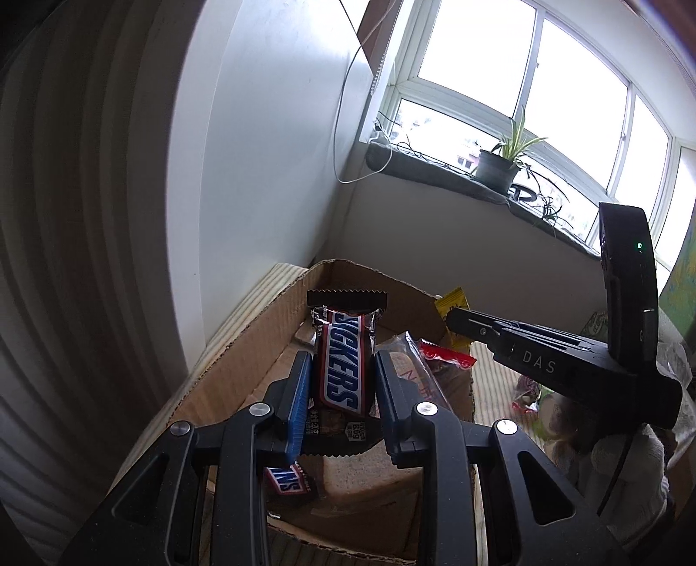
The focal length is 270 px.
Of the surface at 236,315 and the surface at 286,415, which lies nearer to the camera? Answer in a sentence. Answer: That's the surface at 286,415.
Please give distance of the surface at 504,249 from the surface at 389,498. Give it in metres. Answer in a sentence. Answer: My estimate is 0.796m.
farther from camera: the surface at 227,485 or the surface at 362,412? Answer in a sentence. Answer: That's the surface at 362,412.
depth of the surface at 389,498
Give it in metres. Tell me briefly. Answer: About 0.123m from the camera.
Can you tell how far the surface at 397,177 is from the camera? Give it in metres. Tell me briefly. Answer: About 0.693m from the camera.
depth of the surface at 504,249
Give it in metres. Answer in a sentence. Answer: It's 0.713m away.
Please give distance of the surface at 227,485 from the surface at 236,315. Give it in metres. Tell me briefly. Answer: 0.253m
